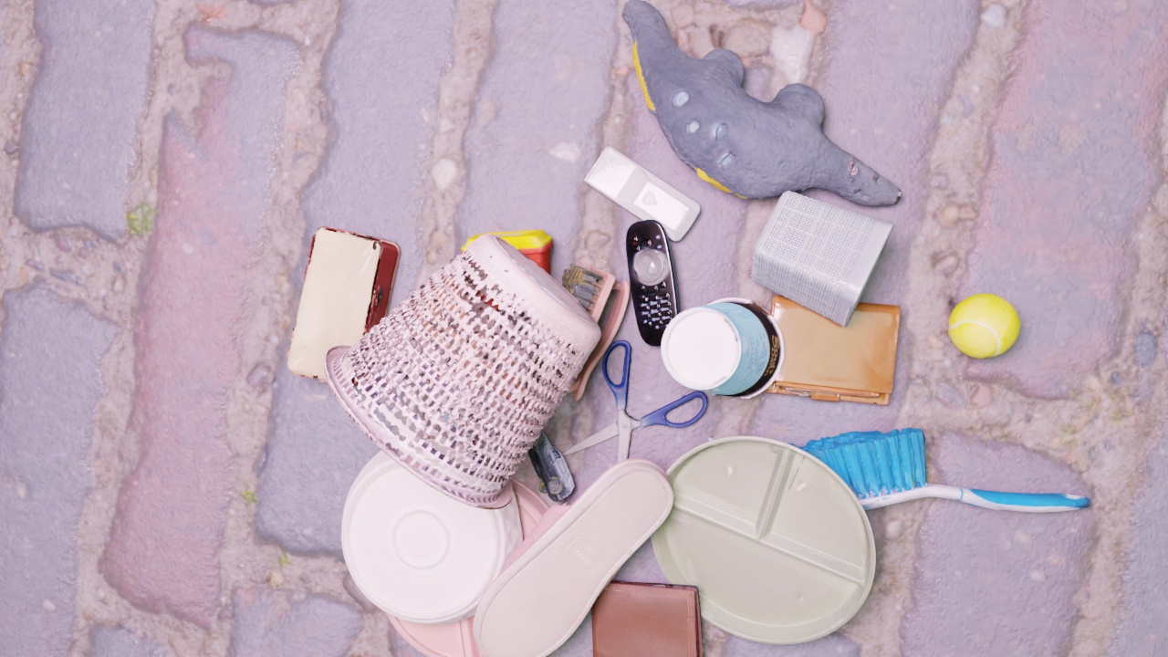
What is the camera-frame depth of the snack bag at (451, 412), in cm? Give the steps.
Edges: (449, 367), (447, 448)
Physical size parallel to the image plane ≈ 9.1 cm
Apparent size = √((449 - 447)² + (448 - 367)²) = 81 px
Focal length ≈ 840 px
Distance from the camera = focal length · physical size / apparent size = 840 · 9.1 / 81 = 94.4 cm
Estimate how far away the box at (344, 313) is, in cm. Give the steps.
Edges: (359, 234), (325, 381)
Physical size parallel to the image plane ≈ 16.8 cm
Apparent size = √((359 - 325)² + (381 - 234)²) = 151 px
Distance from the camera = focal length · physical size / apparent size = 840 · 16.8 / 151 = 93.5 cm
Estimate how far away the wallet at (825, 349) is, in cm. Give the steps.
Edges: (770, 313), (900, 313)
Physical size parallel to the image plane ≈ 13.6 cm
Apparent size = 900 - 770 = 130 px
Distance from the camera = focal length · physical size / apparent size = 840 · 13.6 / 130 = 87.9 cm
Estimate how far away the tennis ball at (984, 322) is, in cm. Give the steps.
Edges: (947, 326), (1020, 325)
Physical size parallel to the image plane ≈ 7.3 cm
Apparent size = √((1020 - 947)² + (326 - 325)²) = 73 px
Distance from the camera = focal length · physical size / apparent size = 840 · 7.3 / 73 = 84.0 cm
